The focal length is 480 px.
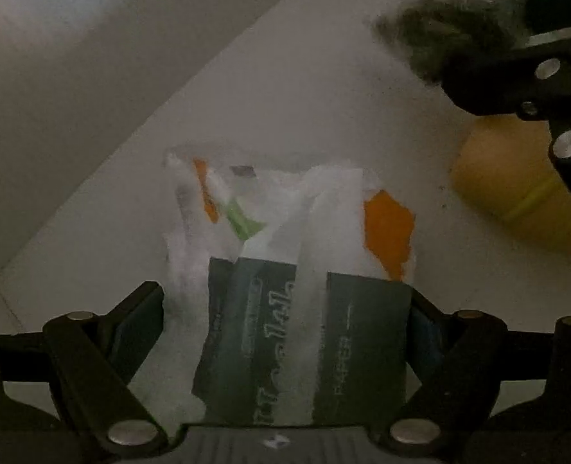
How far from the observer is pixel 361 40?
0.617 feet

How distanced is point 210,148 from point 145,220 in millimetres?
37

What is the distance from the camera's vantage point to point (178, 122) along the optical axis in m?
0.18

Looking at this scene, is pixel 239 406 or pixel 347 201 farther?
pixel 347 201

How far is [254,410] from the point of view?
10.7cm

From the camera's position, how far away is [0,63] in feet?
0.38

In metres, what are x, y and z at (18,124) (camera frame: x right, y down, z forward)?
(-0.088, -0.033, 0.137)

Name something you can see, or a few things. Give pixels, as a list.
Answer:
- thin band [532, 202]

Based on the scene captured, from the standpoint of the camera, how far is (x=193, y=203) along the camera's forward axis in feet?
0.46

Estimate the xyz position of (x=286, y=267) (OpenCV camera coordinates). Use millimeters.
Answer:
(0, 9, 117)

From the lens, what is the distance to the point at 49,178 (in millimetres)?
167

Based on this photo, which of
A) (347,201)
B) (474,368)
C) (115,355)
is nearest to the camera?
(474,368)

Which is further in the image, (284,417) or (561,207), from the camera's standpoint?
(561,207)

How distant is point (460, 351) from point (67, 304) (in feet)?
0.48

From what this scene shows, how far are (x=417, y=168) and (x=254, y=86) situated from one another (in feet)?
0.24

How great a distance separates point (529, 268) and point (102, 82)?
17.3cm

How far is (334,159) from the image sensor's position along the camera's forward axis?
179 mm

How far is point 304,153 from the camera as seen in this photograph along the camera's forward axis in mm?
180
